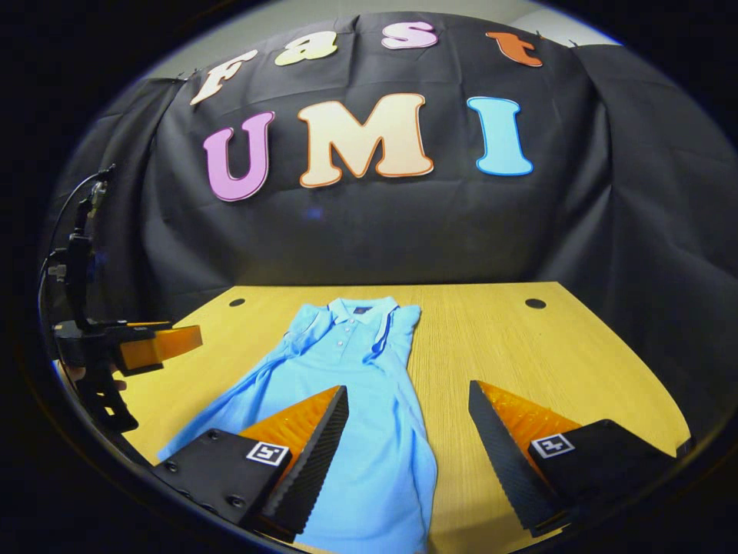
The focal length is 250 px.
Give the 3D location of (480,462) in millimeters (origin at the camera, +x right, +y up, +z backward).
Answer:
(117, -245, -183)

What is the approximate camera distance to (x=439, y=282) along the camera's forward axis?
0.691 meters

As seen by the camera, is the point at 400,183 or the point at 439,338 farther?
the point at 400,183

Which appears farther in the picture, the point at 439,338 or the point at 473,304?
the point at 473,304

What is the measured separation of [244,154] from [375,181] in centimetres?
41.2

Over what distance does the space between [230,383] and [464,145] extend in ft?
2.684

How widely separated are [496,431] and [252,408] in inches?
13.88

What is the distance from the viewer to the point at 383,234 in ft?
2.172

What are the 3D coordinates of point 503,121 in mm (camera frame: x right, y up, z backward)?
(354, 508, -481)

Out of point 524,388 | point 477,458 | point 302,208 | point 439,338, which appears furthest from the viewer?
point 302,208

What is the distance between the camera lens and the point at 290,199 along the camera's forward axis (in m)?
0.646

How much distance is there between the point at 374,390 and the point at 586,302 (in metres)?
0.827

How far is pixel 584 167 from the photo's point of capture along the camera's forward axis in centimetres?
47.1

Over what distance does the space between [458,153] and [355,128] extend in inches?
11.35

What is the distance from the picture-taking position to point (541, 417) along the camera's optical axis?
74 millimetres

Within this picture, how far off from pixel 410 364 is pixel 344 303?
0.941ft

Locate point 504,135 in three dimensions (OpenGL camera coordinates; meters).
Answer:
(0.354, 0.458, -0.495)

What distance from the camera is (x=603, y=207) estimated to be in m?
0.499

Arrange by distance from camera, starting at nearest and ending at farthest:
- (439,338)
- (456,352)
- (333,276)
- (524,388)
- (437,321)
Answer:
(524,388) → (456,352) → (439,338) → (437,321) → (333,276)

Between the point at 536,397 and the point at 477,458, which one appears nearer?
the point at 477,458

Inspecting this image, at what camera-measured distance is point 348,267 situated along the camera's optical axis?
72.0 cm

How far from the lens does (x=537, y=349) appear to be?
0.349 meters

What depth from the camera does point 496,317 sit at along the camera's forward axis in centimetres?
47.7
